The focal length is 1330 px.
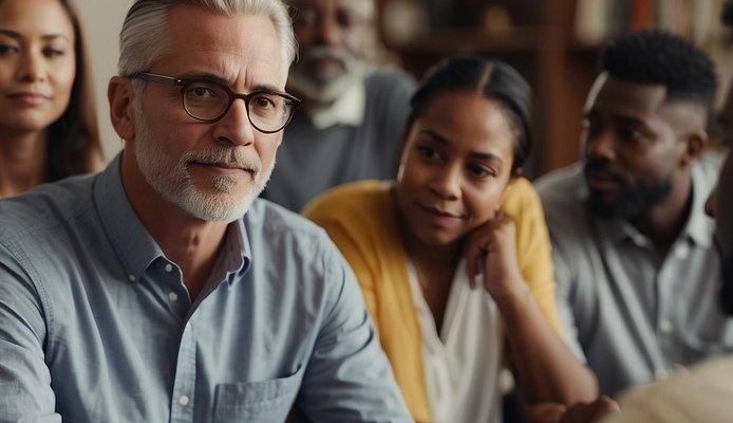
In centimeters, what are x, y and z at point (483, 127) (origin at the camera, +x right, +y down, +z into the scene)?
(21, -15, 246)

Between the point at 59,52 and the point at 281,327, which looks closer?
the point at 281,327

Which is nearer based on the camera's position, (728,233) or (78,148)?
(728,233)

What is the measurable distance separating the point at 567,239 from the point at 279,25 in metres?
1.11

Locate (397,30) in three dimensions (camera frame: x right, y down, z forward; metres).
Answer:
(0.14, -0.86, 6.41)

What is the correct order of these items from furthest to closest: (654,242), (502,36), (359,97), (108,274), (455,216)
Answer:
(502,36) → (359,97) → (654,242) → (455,216) → (108,274)

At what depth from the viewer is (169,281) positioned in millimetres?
1906

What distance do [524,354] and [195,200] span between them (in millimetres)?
873

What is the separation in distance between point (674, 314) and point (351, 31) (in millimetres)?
1662

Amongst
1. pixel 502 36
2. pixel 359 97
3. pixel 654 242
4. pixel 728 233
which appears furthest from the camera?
pixel 502 36

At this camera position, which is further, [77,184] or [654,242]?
[654,242]

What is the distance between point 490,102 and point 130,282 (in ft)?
2.88

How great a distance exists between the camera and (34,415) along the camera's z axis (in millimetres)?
1693

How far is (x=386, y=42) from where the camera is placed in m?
6.46

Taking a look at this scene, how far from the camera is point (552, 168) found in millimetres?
5906

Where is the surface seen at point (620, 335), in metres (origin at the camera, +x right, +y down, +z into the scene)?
(0.54, 0.26, 2.88)

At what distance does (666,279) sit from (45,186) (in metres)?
1.48

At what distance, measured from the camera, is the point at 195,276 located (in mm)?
1953

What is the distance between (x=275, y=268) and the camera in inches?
79.3

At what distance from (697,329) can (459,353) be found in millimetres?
680

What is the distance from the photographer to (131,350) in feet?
6.06

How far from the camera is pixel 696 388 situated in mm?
954

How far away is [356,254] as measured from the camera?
2468 mm
